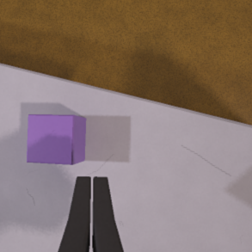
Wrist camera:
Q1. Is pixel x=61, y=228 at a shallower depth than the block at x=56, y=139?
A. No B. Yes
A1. A.

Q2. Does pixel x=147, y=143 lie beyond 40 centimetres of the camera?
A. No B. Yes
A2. A.

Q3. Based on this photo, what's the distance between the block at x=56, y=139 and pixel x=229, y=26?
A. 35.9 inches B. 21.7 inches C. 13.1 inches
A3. A.

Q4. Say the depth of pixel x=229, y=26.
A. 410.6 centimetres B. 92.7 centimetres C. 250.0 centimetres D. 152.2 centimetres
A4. B.

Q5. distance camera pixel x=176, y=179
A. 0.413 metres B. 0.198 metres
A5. B.

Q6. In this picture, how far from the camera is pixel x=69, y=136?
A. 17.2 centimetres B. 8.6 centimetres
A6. A.

